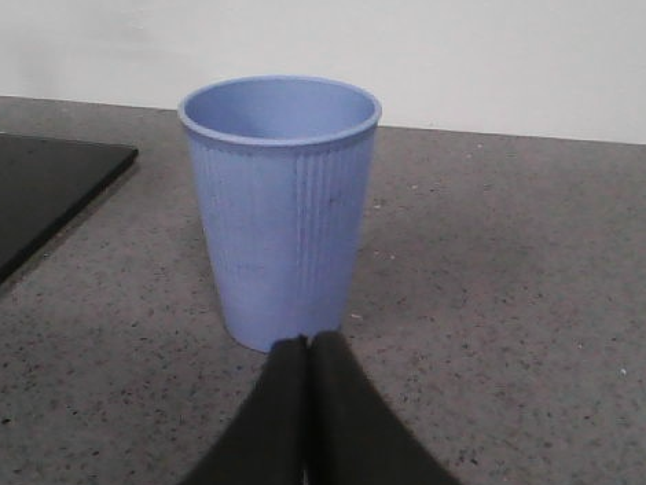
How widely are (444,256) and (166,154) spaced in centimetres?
22.9

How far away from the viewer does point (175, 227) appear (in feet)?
1.318

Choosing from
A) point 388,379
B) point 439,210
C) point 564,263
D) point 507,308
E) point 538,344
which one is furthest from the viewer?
point 439,210

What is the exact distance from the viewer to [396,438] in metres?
0.077

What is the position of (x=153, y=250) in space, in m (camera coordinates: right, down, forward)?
(-0.095, 0.005, 0.377)

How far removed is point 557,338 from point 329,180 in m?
0.142

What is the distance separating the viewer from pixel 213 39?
1.801 feet

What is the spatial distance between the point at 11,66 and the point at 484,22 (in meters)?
0.405

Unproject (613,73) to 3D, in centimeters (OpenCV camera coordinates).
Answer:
(21.7, -12.6, 50.2)

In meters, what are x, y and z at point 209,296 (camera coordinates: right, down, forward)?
(-0.057, 0.027, 0.339)

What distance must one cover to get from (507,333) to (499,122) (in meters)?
0.269

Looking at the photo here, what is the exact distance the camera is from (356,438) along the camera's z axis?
0.253 ft

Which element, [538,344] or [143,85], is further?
[143,85]

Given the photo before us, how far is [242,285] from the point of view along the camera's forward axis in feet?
0.914

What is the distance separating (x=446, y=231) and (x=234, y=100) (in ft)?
0.536

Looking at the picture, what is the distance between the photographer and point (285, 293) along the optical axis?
0.276m

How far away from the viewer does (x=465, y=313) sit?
0.330 metres

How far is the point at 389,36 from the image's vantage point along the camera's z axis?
1.729 feet

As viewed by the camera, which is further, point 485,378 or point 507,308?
point 507,308

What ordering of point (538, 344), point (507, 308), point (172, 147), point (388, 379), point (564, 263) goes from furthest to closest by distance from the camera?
point (172, 147) > point (564, 263) > point (507, 308) > point (538, 344) > point (388, 379)

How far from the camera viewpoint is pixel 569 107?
1.714ft

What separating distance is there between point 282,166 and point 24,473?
141mm

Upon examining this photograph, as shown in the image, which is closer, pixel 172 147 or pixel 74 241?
pixel 74 241
